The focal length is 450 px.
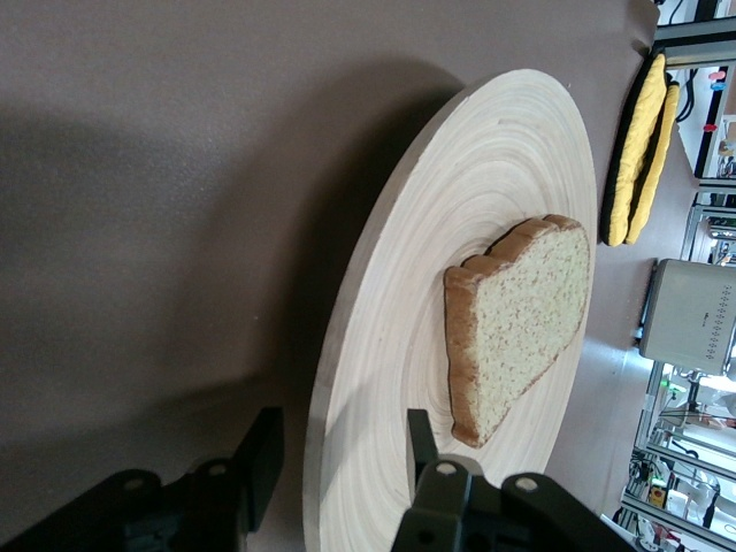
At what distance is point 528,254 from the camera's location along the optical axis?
262 mm

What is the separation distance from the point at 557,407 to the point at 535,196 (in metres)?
0.181

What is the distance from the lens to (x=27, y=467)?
0.113 meters

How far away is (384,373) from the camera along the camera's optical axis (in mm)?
195

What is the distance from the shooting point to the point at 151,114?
12.1 centimetres

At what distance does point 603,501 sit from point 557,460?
0.729 meters

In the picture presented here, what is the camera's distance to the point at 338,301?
0.446 feet

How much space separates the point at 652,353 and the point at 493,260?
1033 mm

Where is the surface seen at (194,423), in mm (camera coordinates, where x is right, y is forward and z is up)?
(-60, 150, -48)

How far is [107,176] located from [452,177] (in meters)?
0.133

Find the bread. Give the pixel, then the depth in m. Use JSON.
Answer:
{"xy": [518, 322], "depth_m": 0.273}

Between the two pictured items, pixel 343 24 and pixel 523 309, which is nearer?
pixel 343 24

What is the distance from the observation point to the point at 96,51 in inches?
4.25

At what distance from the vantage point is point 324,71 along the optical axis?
165mm

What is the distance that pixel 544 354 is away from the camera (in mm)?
309

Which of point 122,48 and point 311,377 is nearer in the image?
point 122,48

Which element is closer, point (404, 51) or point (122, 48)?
point (122, 48)

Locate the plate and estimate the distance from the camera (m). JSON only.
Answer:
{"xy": [391, 346], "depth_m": 0.196}

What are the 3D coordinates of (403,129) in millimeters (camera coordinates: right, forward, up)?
(15, 209, 71)
